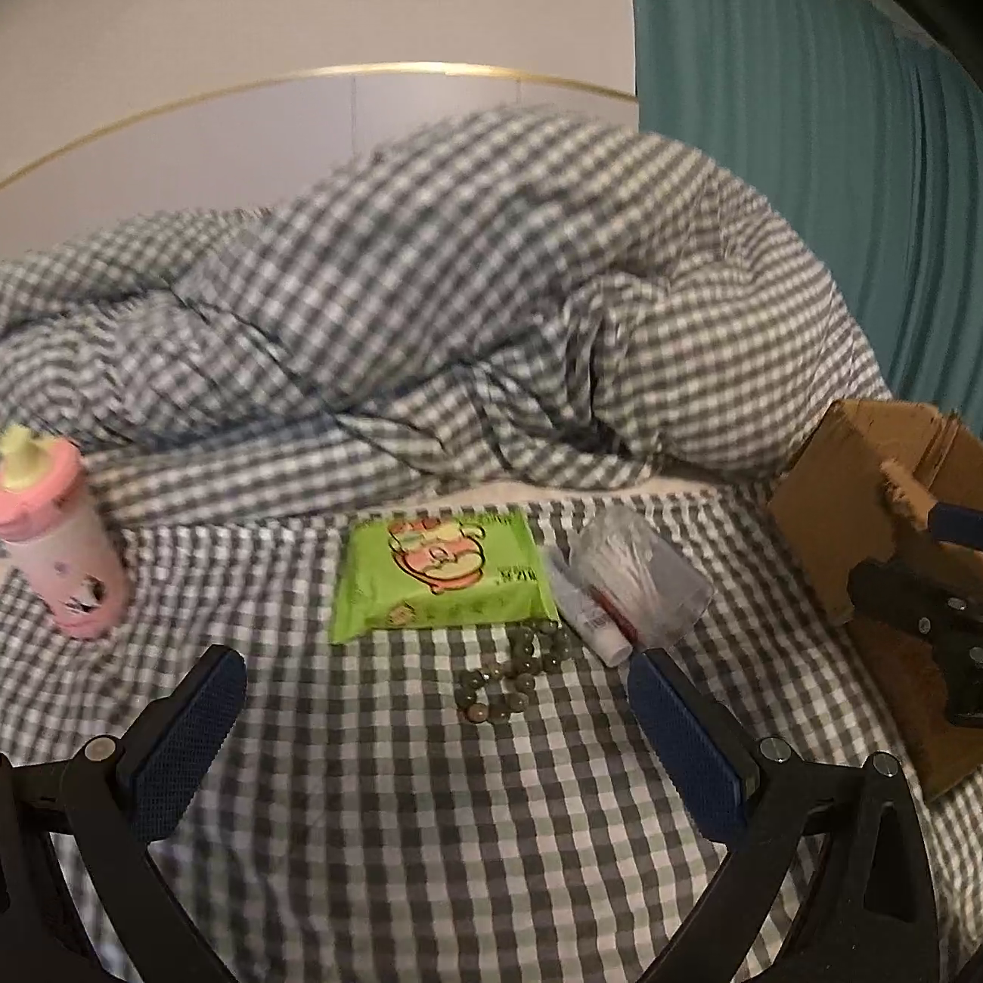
what length is the green wipes pack
Report lengths in mm. -> 131mm
I want to know how far the pink bottle is from the camera. Report lengths in mm. -> 209mm
What's the camera's distance to the green wipes pack, in mm? -> 287mm
